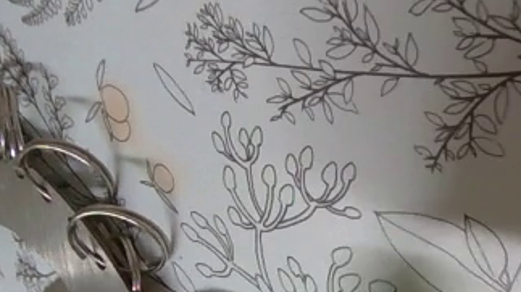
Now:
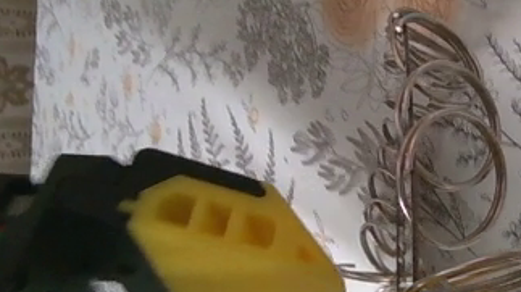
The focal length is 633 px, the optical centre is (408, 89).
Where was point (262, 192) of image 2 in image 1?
moved
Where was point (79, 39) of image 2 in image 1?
out of view
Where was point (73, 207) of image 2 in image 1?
moved
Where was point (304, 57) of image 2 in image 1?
out of view
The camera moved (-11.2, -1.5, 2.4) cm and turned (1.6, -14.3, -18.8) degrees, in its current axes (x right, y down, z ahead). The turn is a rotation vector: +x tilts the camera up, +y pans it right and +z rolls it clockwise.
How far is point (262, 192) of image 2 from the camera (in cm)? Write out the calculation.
Same point in image 1: it moved, so can't triangulate
Depth: about 18.9 cm
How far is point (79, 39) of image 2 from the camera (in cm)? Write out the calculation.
Same point in image 1: out of view, so can't triangulate
Depth: about 51.3 cm
